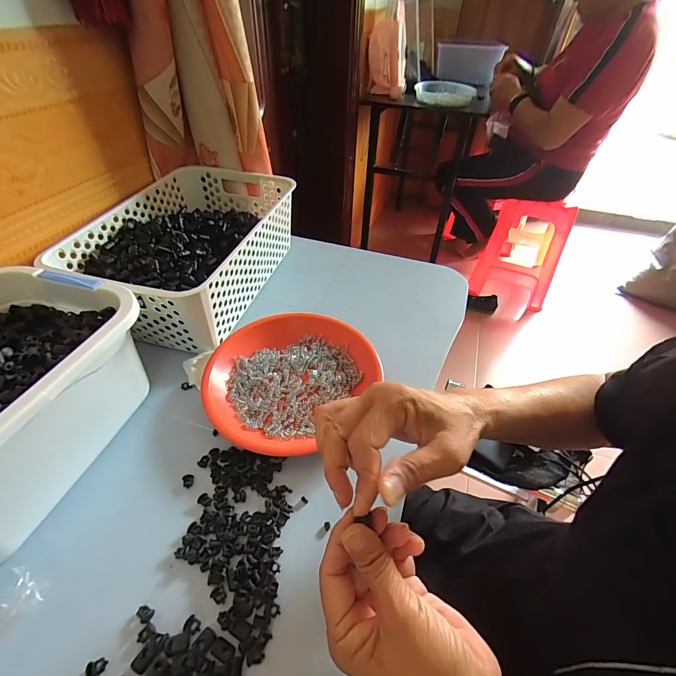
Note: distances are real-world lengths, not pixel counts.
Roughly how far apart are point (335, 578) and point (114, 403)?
27.0 cm

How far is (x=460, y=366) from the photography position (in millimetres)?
1356

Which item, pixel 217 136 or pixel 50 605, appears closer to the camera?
pixel 50 605

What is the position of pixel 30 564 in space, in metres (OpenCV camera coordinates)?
(-0.233, 0.171, 0.266)

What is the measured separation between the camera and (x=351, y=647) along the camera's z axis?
20.2 centimetres

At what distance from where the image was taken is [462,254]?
1.664m

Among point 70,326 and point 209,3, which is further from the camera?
point 209,3

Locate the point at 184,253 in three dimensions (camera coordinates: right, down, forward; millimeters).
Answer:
(-198, -108, 451)

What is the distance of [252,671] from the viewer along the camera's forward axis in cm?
23.5

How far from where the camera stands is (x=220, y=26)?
443mm

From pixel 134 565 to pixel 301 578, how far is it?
13.3 centimetres

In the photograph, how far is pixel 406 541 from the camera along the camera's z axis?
224 millimetres

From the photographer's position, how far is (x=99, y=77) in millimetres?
432

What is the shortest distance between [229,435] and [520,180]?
4.415 feet

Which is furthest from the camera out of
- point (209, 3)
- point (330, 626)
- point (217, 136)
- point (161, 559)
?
point (217, 136)

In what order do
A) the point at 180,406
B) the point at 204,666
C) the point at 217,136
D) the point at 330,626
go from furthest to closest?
the point at 217,136 > the point at 180,406 > the point at 204,666 > the point at 330,626

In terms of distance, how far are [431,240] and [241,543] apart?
1.832 metres

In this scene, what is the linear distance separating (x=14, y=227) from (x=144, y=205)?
0.535ft

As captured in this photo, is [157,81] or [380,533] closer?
[380,533]

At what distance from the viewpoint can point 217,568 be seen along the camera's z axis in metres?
0.276

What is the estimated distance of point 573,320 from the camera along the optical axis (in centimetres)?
160.2

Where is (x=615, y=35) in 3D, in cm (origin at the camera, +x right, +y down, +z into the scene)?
(70.7, -77.0, 89.3)

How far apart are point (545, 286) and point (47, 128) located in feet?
5.192
